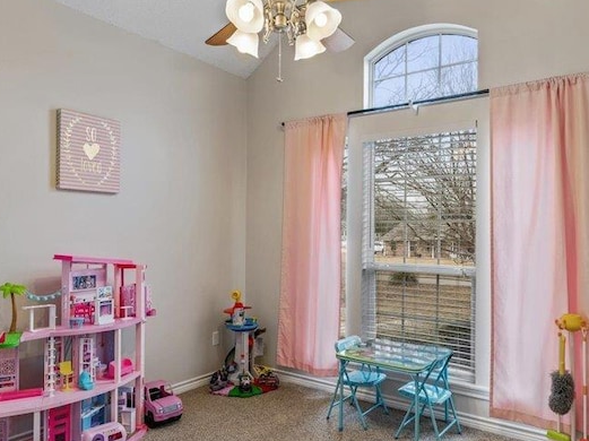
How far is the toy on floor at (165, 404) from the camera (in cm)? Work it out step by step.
Edge pixels: (160, 380), (160, 425)
True size ≈ 30.0 cm
Apparent size = 425 − 380 = 45 px
Focal length ≈ 440 px
Distance from the camera = focal length × true size / apparent size = 440 × 30.0 / 45 = 293.3 cm
